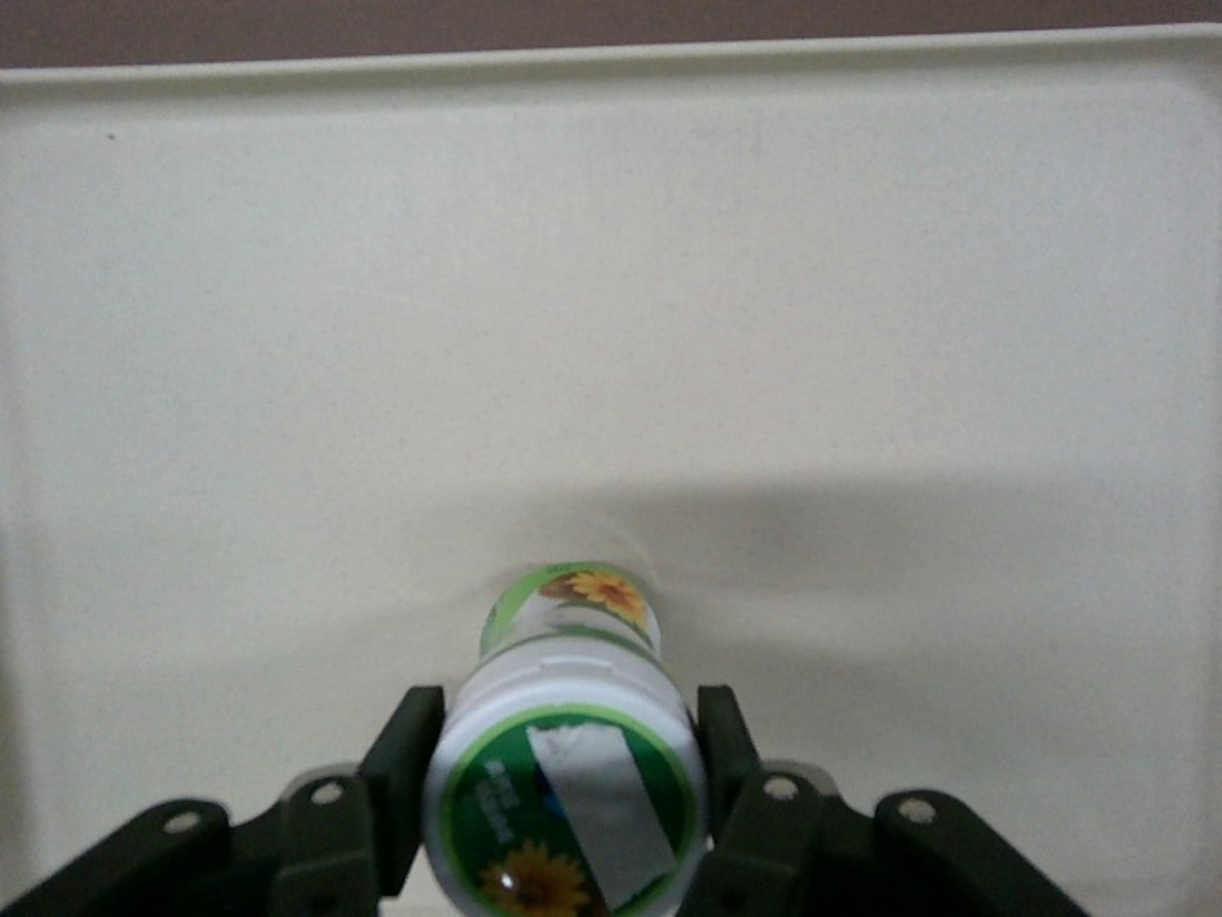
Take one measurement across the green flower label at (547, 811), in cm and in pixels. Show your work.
Physical size ≈ 4.5 cm
Edge pixels: (442, 811), (695, 811)
Size in pixels = 695 - 442 = 253 px
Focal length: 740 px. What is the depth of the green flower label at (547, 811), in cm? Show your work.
Depth = focal length · physical size / size in pixels = 740 · 4.5 / 253 = 13.2 cm
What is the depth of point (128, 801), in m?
0.23
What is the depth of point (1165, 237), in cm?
21.0
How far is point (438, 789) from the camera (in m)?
0.13
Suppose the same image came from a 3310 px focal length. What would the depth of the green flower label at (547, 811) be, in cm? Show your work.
Depth = focal length · physical size / size in pixels = 3310 · 4.5 / 253 = 58.9 cm
